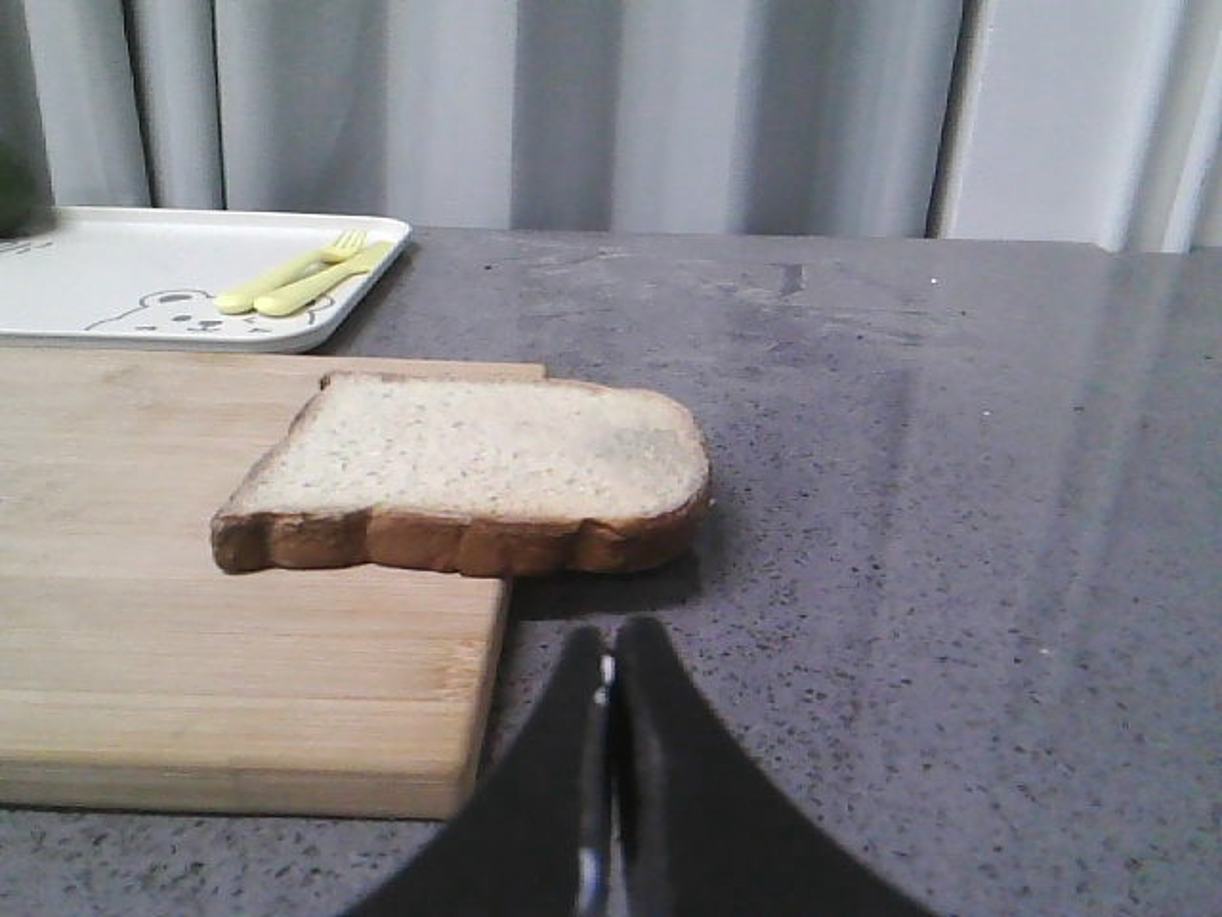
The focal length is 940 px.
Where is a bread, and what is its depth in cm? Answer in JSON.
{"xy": [478, 478], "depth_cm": 28.0}
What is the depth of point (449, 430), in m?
0.309
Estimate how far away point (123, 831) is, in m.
0.202
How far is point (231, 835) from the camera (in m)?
0.201
